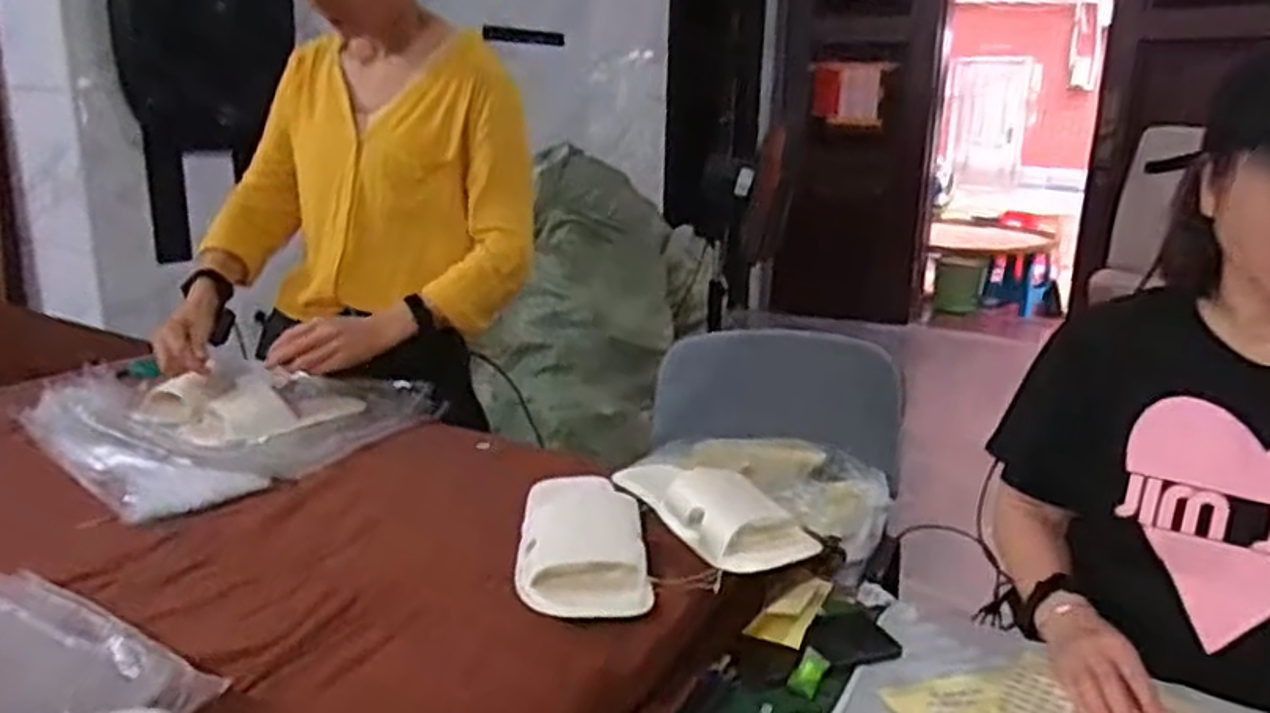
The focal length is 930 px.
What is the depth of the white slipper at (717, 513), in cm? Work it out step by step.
Opposite edges: (612, 476), (821, 550)
Real size across the line of sight ≈ 23.0 cm
Size in the image = √((821 - 612)² + (550 - 476)²) = 222 px
Depth = focal length × real size / size in the image = 930 × 23.0 / 222 = 96.4 cm
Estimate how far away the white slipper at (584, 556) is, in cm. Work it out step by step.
Opposite edges: (584, 475), (584, 619)
Real size across the line of sight ≈ 13.8 cm
Size in the image = 619 - 475 = 144 px
Depth = focal length × real size / size in the image = 930 × 13.8 / 144 = 89.1 cm
